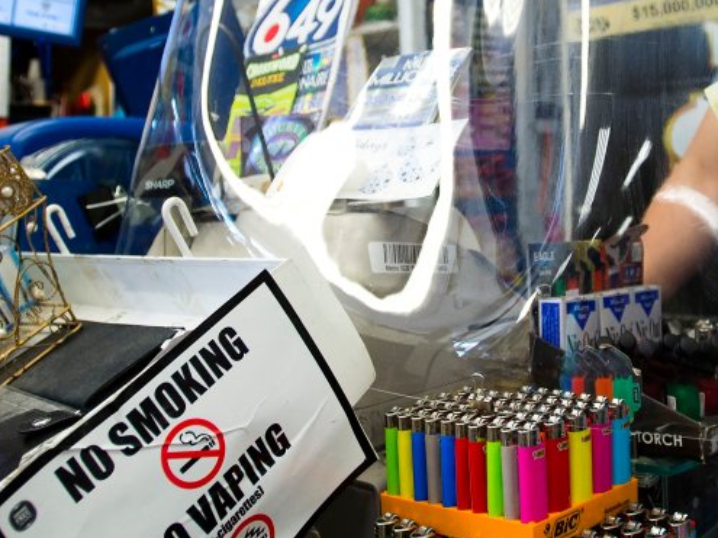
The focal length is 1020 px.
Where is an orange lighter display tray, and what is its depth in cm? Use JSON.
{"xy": [512, 528], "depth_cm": 53.0}
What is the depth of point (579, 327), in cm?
72.4
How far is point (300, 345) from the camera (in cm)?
53.4
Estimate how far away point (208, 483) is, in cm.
48.7
